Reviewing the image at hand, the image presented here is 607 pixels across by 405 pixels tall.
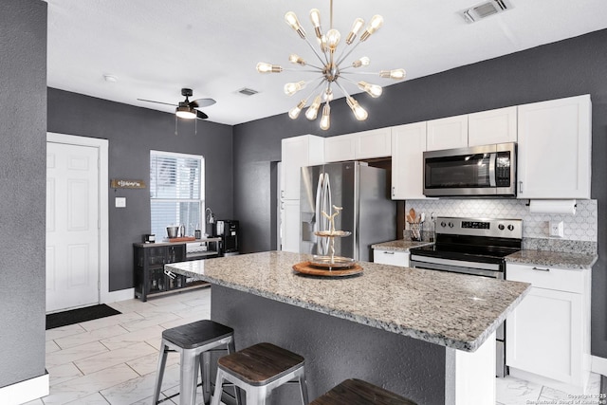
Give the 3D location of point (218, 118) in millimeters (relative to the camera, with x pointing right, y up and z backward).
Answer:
(-1379, 1371, -5793)

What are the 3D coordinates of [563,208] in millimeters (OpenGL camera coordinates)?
(2069, -45, -2834)

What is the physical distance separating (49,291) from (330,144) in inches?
153

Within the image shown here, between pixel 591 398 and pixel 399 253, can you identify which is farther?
pixel 399 253

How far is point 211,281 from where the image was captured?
1.82 m

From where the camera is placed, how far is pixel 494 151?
304 cm

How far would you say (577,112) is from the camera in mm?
2699

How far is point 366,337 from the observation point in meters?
1.60

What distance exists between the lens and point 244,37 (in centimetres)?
302

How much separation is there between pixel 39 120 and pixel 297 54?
2.14 metres

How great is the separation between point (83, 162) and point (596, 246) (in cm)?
555

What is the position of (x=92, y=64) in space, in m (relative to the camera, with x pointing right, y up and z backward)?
(-2.13, 1.40, -3.60)

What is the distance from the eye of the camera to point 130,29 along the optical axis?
9.52 feet

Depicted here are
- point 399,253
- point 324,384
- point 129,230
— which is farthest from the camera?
point 129,230

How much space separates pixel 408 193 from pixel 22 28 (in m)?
3.44

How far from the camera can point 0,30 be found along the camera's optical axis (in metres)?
2.32

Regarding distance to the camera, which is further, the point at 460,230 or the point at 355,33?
the point at 460,230

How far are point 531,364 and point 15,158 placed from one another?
12.8 ft

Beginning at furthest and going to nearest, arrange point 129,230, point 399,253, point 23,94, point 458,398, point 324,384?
point 129,230, point 399,253, point 23,94, point 324,384, point 458,398

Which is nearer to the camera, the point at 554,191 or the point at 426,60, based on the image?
the point at 554,191

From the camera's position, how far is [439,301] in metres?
1.42

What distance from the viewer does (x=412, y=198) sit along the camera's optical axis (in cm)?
371

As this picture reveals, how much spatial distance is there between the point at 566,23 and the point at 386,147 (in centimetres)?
179
